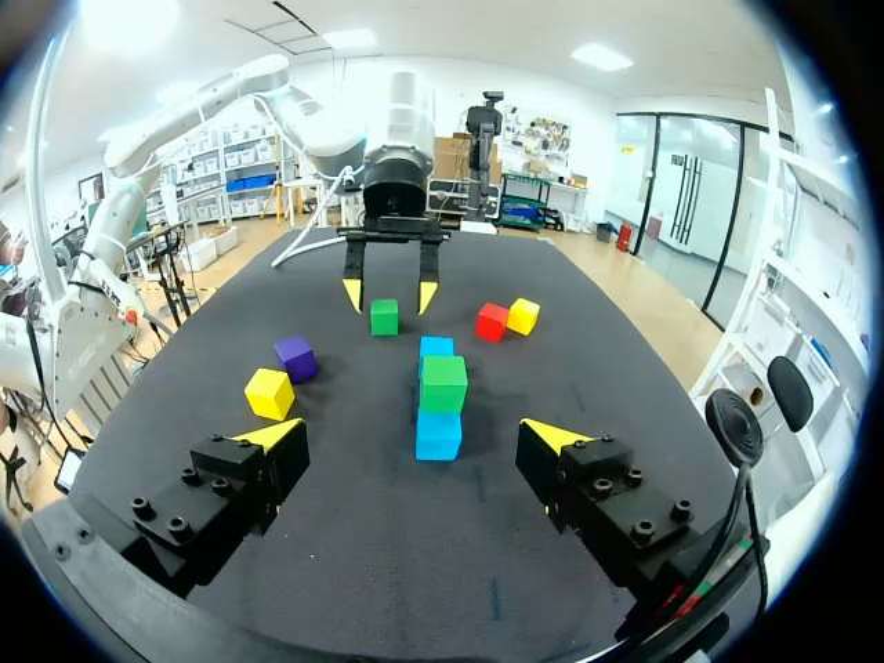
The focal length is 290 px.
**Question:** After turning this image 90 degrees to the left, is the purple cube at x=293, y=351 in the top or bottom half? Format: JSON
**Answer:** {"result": "bottom"}

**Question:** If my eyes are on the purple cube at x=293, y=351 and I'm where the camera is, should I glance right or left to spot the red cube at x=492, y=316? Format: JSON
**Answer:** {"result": "right"}

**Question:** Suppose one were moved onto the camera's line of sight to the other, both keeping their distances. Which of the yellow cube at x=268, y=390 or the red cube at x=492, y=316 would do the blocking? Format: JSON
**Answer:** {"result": "the yellow cube"}

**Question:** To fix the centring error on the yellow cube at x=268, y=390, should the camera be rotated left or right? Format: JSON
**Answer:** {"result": "left"}

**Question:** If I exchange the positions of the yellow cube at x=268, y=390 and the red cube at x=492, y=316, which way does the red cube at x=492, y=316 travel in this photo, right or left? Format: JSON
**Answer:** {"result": "left"}

